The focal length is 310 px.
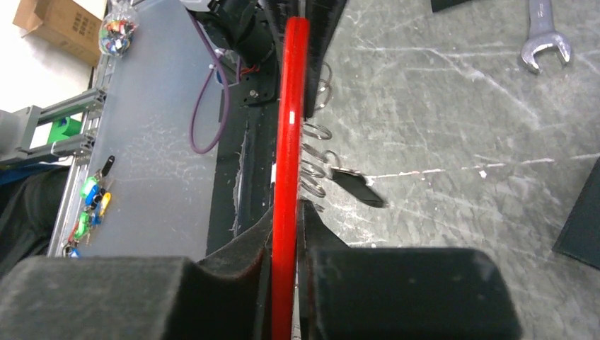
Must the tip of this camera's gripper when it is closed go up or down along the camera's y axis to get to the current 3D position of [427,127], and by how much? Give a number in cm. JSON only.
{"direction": "up", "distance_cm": 6.7}

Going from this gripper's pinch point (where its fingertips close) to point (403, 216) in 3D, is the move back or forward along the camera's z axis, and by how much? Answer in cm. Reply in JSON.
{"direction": "forward", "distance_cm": 20.1}

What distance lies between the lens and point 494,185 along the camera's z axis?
0.318m

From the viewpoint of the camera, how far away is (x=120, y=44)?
0.734 m

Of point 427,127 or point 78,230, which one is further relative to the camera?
point 78,230

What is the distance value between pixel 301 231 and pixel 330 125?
1.120 ft

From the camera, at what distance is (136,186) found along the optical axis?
58.3 cm

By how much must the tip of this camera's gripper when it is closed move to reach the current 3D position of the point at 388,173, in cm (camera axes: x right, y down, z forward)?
(10.6, -1.2, 22.4)

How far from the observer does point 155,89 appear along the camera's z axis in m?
0.647

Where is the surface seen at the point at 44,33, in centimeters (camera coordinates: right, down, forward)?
(-179.7, -92.9, 209.5)

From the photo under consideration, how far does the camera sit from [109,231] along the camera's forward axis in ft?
1.911

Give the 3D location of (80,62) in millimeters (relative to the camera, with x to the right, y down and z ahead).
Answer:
(-1784, -837, 2404)

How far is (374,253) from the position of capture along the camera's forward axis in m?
0.034

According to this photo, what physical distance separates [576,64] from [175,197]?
568 millimetres

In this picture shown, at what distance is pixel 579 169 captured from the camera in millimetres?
290

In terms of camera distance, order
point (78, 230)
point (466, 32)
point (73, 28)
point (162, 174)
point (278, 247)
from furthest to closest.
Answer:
point (73, 28)
point (78, 230)
point (162, 174)
point (466, 32)
point (278, 247)

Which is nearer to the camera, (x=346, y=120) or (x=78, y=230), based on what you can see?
(x=346, y=120)

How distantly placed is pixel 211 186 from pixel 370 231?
265 mm

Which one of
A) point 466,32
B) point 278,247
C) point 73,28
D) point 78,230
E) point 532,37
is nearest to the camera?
point 278,247

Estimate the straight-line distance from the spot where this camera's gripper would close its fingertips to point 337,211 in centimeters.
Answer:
24.6

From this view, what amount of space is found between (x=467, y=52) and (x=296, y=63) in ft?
1.181

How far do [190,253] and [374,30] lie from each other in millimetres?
432

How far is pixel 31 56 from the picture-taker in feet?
7.022

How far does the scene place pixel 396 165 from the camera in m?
0.371

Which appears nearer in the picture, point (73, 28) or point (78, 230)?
point (78, 230)

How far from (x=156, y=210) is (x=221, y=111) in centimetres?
20.9

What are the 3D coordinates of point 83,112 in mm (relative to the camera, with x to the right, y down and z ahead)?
(-557, -141, 763)
